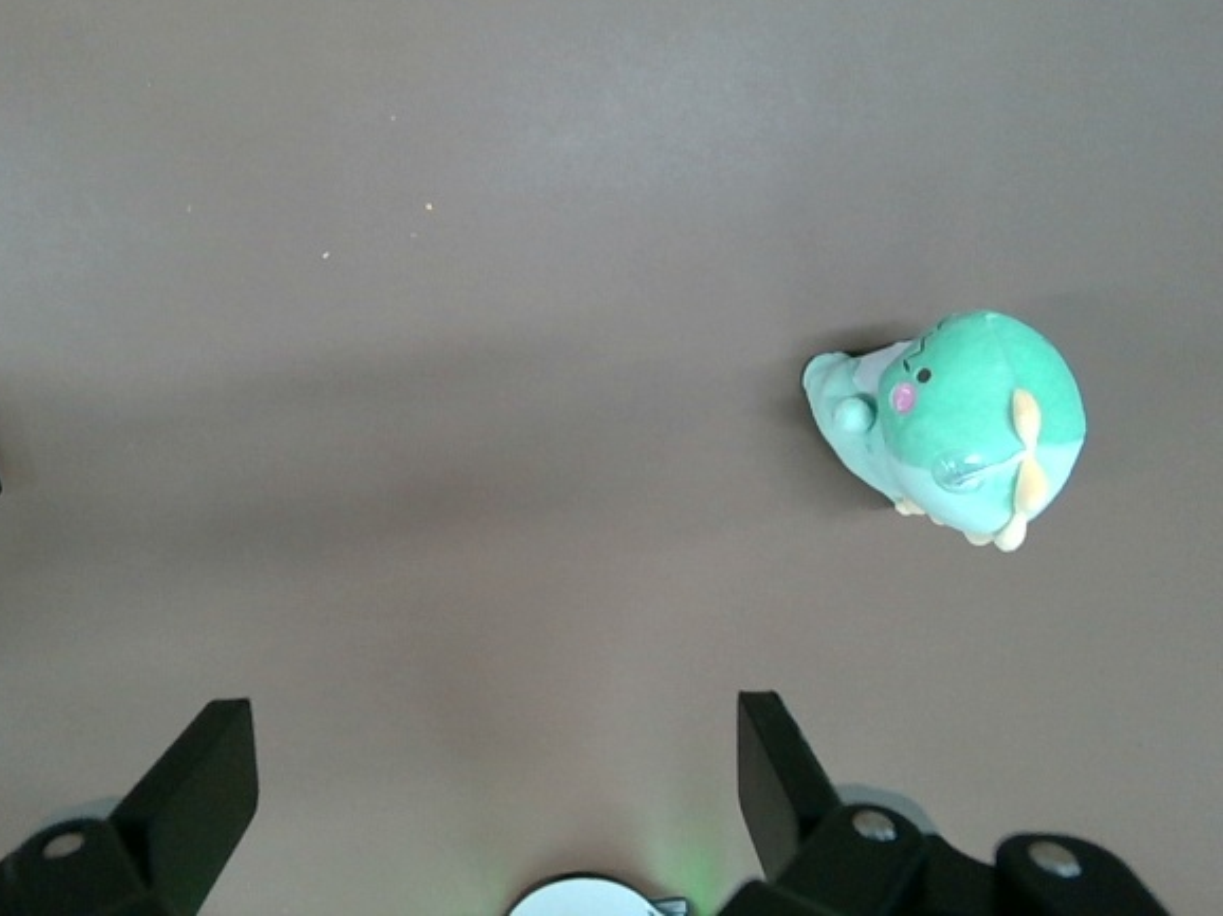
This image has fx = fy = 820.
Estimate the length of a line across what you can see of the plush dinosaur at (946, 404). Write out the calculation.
True size ≈ 13.8 cm
Edge pixels: (876, 351), (1061, 492)
Apparent size = √((1061 - 876)² + (492 - 351)²) = 233 px
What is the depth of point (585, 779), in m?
0.673
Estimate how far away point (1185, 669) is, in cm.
65.2
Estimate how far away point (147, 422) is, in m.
0.601
